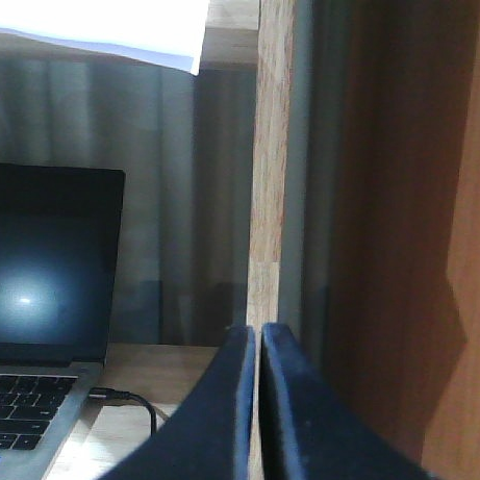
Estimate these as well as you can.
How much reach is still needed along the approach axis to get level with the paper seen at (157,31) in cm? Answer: 13.7 cm more.
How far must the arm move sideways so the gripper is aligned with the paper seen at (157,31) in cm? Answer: It's 4.1 cm left.
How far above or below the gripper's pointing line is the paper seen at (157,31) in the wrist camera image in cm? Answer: Looks like 7.2 cm up.
